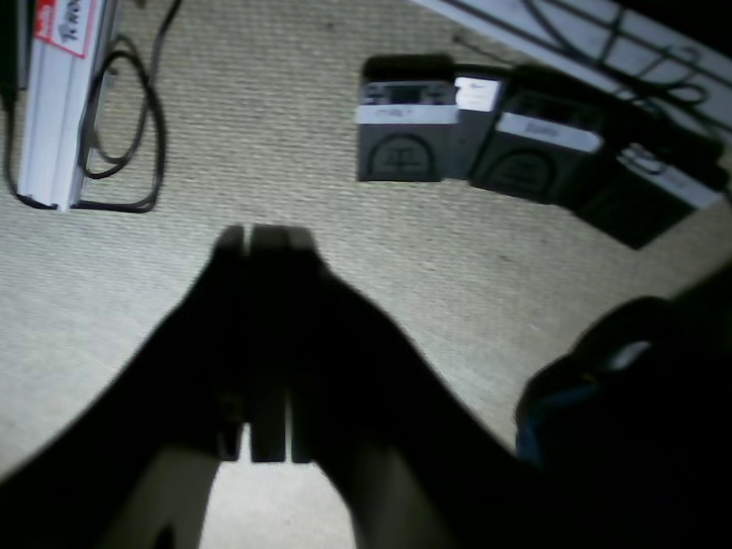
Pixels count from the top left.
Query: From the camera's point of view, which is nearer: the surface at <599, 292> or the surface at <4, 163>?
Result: the surface at <4, 163>
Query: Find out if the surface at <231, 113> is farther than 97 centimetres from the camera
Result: no
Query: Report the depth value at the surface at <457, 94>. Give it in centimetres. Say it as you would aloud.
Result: fifty-four centimetres
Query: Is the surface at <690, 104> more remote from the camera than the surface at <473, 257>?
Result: no
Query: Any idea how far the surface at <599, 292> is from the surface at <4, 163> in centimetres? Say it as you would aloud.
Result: seventy-three centimetres
